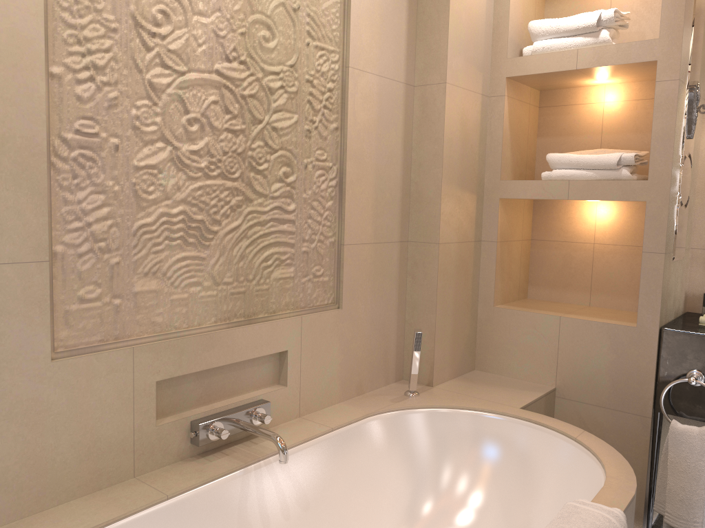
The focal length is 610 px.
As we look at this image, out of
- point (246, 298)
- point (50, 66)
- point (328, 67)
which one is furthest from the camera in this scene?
point (328, 67)

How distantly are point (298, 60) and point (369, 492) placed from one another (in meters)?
1.48

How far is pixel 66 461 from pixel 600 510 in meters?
1.30

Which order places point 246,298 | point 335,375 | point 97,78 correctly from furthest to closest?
1. point 335,375
2. point 246,298
3. point 97,78

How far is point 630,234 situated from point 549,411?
872 mm

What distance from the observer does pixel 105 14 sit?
150cm

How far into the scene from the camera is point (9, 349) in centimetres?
137

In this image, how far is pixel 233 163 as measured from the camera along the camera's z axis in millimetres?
1852

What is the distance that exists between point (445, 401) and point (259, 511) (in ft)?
2.93

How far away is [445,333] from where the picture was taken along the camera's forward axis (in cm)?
259

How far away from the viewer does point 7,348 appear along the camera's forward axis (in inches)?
53.8

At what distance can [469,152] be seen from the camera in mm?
2612

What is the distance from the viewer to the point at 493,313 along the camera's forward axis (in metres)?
2.75

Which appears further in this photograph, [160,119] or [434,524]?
[434,524]

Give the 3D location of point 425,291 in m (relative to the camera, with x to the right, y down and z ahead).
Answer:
(0.30, 0.12, 2.54)

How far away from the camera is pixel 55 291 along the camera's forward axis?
57.6 inches

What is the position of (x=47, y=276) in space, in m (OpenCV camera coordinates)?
(-0.71, 0.03, 1.42)

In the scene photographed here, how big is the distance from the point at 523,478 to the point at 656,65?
164 cm

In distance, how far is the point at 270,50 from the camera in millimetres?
1924

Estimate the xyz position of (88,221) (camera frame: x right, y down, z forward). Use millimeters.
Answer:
(-653, -105, 1510)

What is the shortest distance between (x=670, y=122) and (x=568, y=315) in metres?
0.86

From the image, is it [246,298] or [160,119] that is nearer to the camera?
[160,119]

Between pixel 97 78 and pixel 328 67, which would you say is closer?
pixel 97 78
